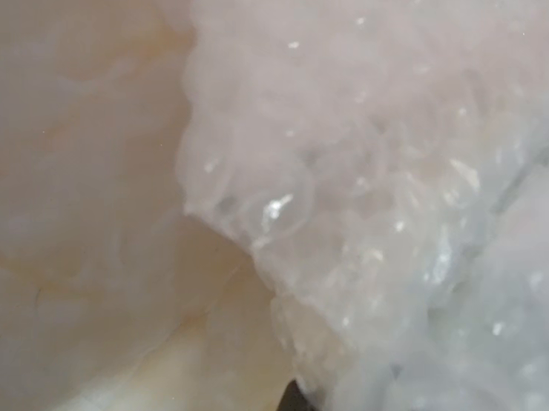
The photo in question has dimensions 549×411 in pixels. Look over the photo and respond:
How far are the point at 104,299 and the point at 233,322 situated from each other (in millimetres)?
32

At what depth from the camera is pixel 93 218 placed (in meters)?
0.101

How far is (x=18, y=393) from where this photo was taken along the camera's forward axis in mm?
103

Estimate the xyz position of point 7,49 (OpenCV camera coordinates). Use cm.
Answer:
(-4.3, -2.4, 8.5)

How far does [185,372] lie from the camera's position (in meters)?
0.124

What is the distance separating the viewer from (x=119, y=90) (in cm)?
9.6

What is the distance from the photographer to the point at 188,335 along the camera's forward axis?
0.121 m

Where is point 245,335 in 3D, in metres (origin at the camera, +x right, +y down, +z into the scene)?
(-0.006, 0.029, 0.131)

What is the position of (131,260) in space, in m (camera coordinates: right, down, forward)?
(-0.028, 0.010, 0.108)

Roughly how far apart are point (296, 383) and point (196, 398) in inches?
1.66

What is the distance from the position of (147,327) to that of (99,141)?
0.040 metres

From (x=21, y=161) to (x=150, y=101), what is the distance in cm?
2.4

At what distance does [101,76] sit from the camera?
0.094 meters

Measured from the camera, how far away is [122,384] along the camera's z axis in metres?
0.115

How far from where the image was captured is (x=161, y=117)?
10.2 cm

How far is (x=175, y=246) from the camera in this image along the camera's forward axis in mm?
113
